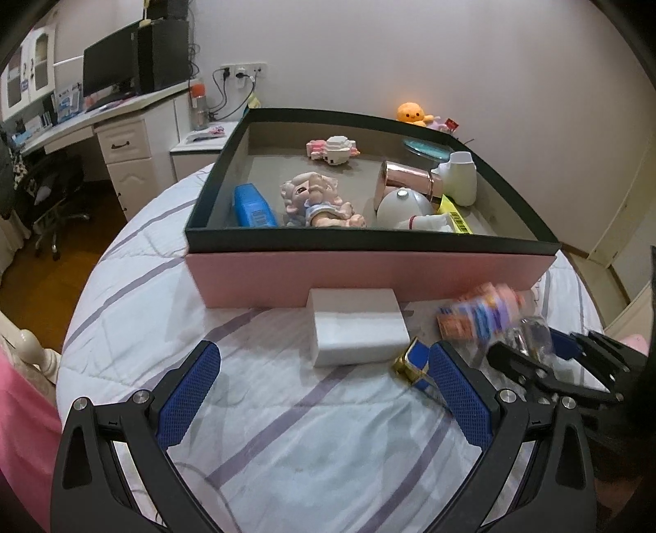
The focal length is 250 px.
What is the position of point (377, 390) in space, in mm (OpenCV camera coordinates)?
(29, 63, 119)

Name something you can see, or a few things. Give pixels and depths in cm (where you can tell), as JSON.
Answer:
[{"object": "white striped cover", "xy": [164, 295], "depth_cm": 13.7}, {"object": "monitor", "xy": [111, 74]}, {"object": "white box", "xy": [357, 324], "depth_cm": 12.4}]

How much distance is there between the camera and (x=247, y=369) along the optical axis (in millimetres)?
118

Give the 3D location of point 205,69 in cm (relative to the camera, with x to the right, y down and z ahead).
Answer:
(-61.5, -106.1, 91.0)

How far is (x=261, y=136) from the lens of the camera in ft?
0.883

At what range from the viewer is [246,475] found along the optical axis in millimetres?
81

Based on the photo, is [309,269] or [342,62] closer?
[309,269]

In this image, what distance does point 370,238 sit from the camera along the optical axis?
0.116 m

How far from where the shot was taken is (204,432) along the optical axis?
9.1cm

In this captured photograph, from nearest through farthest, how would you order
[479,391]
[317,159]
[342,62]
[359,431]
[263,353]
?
1. [479,391]
2. [359,431]
3. [263,353]
4. [317,159]
5. [342,62]

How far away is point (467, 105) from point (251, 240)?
151.4cm

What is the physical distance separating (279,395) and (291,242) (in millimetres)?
74

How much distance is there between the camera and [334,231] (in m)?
0.112

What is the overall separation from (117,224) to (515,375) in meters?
1.760

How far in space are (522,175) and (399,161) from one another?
1673mm

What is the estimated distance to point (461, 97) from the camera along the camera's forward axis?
974 mm

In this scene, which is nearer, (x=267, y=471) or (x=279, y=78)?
(x=267, y=471)

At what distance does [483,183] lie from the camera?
0.239 m
